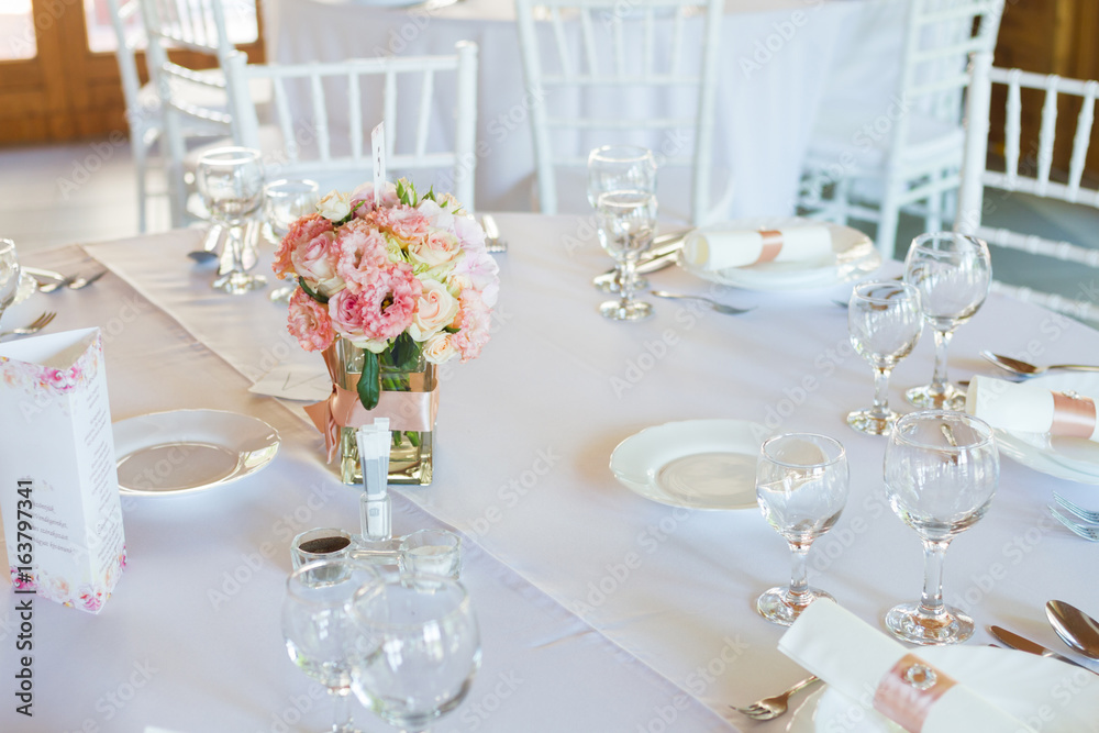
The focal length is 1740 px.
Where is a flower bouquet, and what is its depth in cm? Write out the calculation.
Position in the image: (388, 311)
Edges: (390, 184), (390, 480)
Apparent size = 480 - 184 = 296 px
True size ~ 25.6 cm
Depth = focal length * true size / apparent size = 1740 * 25.6 / 296 = 150.5 cm
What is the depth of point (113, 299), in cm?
199.7
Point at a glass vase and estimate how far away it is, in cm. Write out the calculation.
Position in the image: (401, 440)
Edges: (348, 341), (400, 482)
Apparent size = sqrt((400 - 348)**2 + (482 - 341)**2) = 150 px
True size ~ 13.7 cm
Depth = focal length * true size / apparent size = 1740 * 13.7 / 150 = 158.9 cm
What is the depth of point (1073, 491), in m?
1.54
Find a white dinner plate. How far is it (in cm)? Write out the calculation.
Position in the image: (802, 271)
Edges: (679, 265), (879, 254)
Apparent size = sqrt((879 - 679)**2 + (265 - 254)**2) = 200 px
True size ~ 23.1 cm
Depth = focal length * true size / apparent size = 1740 * 23.1 / 200 = 201.0 cm
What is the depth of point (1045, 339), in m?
1.84
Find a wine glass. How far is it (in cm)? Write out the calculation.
Position in the image: (937, 507)
Edges: (929, 643), (944, 412)
Apparent size = sqrt((944 - 929)**2 + (643 - 412)**2) = 231 px
True size ~ 18.1 cm
Depth = focal length * true size / apparent size = 1740 * 18.1 / 231 = 136.3 cm
